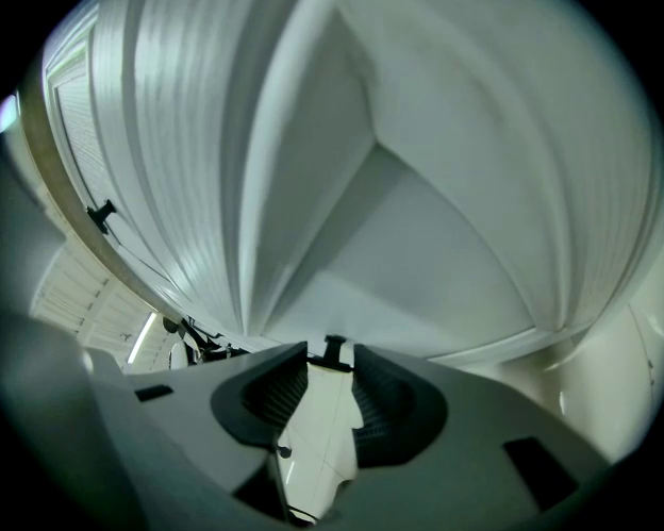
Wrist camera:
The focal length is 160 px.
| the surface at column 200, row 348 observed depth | 71.2cm |
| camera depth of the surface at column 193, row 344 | 71.0cm |
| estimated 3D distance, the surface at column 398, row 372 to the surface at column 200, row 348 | 110.7cm |
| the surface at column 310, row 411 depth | 65.7cm |
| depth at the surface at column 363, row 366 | 8.6cm |
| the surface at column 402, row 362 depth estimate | 7.0cm |
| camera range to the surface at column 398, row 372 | 6.3cm |
